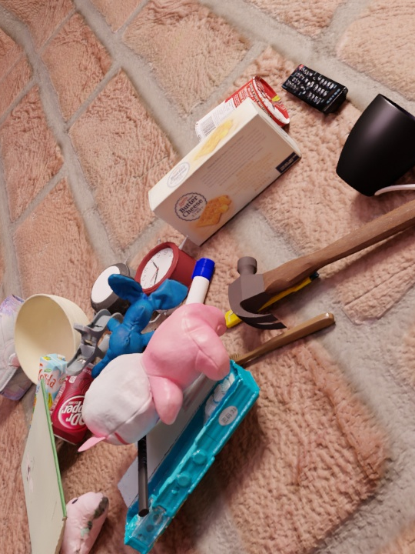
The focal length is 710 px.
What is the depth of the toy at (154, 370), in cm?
82.9
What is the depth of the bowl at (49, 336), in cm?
113.3
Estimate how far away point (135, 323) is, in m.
0.93
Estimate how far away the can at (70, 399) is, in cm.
103.7
